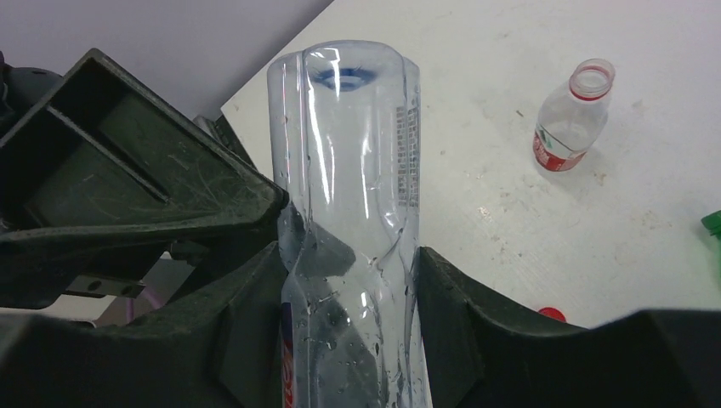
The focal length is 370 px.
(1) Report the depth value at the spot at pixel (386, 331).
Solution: 0.118 meters
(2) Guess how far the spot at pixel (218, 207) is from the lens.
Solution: 0.109 meters
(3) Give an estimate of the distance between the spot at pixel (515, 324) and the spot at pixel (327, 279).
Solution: 0.062 meters
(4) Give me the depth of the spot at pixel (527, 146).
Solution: 0.467 meters
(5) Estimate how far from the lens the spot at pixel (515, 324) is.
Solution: 0.069 meters
